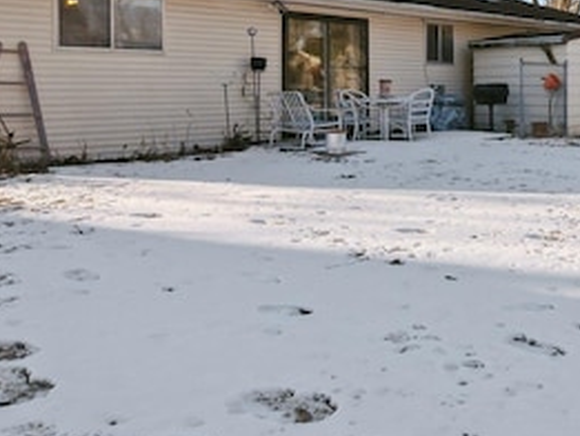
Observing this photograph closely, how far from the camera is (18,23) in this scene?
32.6 feet

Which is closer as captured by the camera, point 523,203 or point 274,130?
point 523,203

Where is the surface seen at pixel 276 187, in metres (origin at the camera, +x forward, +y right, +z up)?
(7.53, -0.10, 0.32)

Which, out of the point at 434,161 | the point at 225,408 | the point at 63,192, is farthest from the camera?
the point at 434,161

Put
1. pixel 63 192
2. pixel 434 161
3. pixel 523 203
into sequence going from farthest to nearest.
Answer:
pixel 434 161
pixel 63 192
pixel 523 203

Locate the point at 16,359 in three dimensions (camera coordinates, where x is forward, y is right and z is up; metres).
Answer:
(3.22, -1.03, -0.53)

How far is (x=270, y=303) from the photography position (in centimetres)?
377

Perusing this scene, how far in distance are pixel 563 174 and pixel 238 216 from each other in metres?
4.04

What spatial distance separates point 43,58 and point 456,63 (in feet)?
25.7

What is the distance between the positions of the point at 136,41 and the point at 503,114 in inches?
274

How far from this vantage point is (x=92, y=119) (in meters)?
10.5

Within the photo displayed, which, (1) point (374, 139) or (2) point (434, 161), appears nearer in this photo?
(2) point (434, 161)

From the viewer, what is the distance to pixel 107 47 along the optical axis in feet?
34.5

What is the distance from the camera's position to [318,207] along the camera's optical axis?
6332 millimetres

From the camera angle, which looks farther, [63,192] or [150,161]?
[150,161]

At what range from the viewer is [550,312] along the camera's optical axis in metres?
3.37

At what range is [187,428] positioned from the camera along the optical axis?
2527mm

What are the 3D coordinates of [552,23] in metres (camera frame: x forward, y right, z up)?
(15.25, 5.99, 4.47)

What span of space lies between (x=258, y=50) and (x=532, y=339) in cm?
944

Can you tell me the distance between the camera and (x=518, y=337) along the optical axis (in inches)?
122

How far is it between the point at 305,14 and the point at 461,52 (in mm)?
3907

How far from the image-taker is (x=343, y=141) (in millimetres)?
10601

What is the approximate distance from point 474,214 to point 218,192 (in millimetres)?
2700
